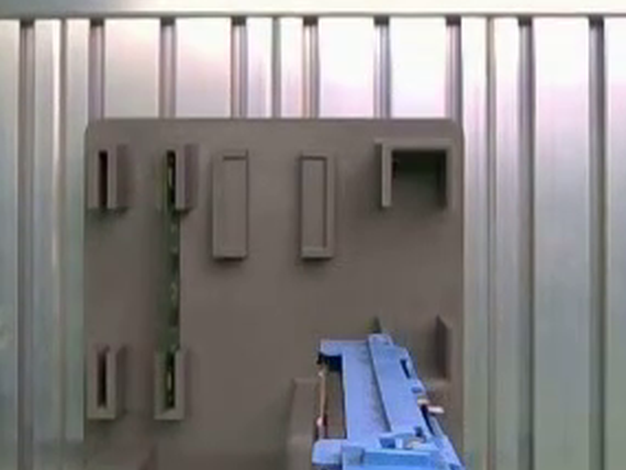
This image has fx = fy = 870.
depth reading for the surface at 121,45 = 0.48 meters
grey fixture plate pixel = 266,280
